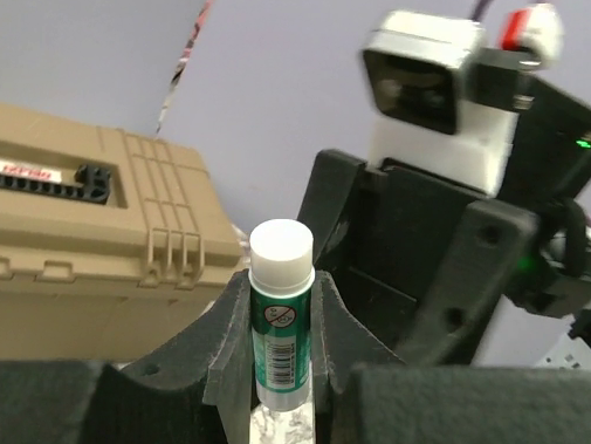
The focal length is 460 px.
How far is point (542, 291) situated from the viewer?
0.873ft

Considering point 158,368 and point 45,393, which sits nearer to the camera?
point 45,393

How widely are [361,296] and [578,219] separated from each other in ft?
0.458

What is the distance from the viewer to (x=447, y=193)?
183 mm

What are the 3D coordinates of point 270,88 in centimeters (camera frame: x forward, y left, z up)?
(88.5, 4.7, 25.7)

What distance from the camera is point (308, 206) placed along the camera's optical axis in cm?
20.1

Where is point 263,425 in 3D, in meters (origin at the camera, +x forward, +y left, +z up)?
(0.613, 0.042, -0.273)

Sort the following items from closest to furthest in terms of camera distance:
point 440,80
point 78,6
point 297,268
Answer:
point 297,268 → point 440,80 → point 78,6

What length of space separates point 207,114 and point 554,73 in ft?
2.107

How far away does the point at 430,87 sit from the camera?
17.3 centimetres

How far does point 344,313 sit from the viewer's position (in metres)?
0.107

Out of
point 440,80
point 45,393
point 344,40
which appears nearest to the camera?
point 45,393

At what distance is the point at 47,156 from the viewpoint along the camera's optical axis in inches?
18.75

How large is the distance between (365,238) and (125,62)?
0.779 m

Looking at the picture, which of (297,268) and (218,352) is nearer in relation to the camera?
(218,352)

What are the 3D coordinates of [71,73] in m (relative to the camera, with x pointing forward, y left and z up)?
(0.760, 0.368, 0.245)

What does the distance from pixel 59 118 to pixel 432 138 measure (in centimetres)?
47.1

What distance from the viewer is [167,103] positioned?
39.83 inches

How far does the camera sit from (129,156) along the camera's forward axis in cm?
54.0

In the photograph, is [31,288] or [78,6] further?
[78,6]

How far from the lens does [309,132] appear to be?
0.871m

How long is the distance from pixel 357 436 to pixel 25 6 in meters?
0.765

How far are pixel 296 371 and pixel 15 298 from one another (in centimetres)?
38.2
